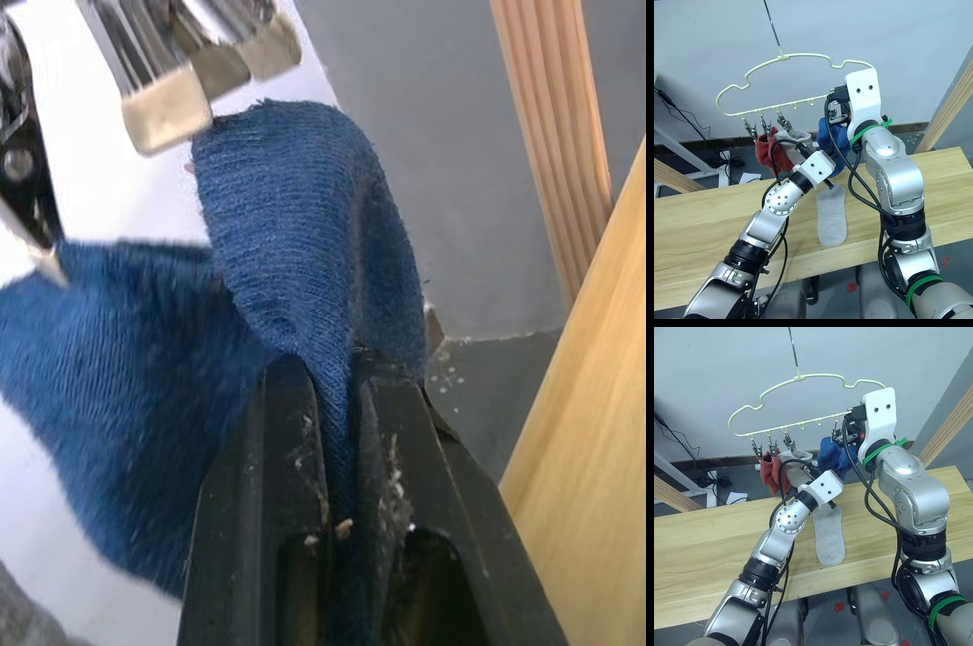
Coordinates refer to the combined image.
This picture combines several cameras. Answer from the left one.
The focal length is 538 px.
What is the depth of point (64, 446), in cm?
9.6
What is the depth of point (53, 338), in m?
0.10
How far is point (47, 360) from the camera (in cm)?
9.5
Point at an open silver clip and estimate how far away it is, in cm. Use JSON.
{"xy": [169, 114], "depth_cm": 9.8}
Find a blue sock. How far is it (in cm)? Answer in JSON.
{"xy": [111, 391], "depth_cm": 9.4}
